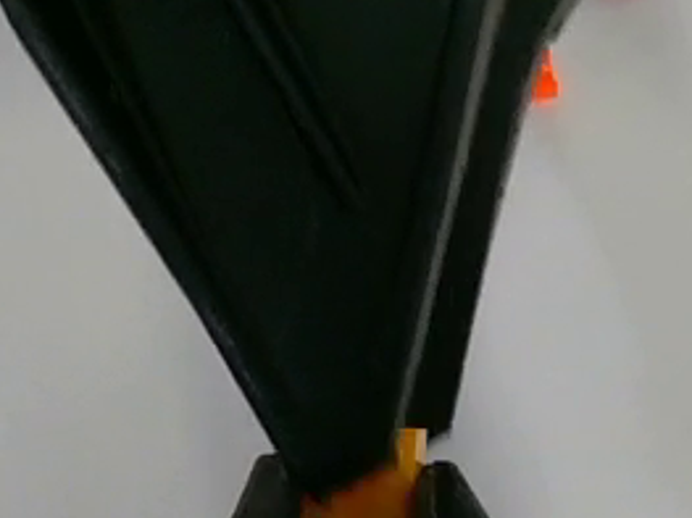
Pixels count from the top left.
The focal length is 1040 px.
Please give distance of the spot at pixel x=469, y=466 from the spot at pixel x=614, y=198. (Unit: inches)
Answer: 4.2 in.
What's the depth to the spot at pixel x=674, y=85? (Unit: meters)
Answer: 0.374 m.
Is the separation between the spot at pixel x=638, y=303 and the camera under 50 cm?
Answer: Yep.
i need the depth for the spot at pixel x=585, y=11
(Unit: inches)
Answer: 15.3 in.
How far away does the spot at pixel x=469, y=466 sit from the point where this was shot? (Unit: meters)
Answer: 0.339 m.
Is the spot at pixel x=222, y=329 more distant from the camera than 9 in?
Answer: Nope.
